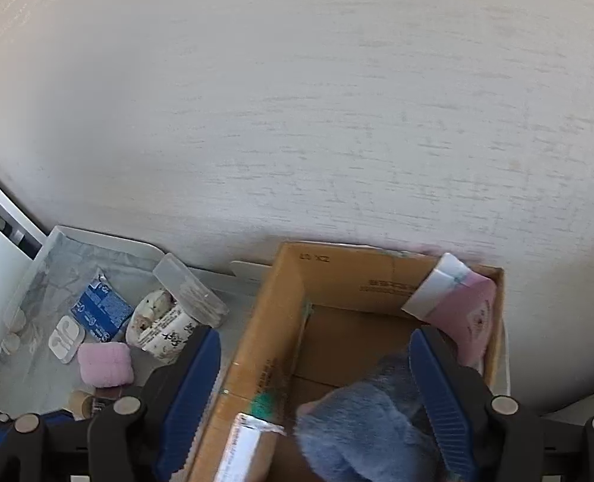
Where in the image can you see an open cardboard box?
(279, 309)

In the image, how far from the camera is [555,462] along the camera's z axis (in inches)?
2.24

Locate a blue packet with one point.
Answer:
(97, 305)

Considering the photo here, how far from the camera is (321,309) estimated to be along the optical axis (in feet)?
1.19

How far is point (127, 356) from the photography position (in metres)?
0.38

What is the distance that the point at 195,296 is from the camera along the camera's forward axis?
390mm

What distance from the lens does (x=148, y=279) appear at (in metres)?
0.49

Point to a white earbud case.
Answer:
(65, 339)

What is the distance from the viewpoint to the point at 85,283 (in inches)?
19.60

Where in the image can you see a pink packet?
(465, 309)

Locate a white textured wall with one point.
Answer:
[311,71]

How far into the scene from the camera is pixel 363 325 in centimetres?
34.4

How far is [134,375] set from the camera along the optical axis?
37.9 cm

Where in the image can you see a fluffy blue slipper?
[360, 446]
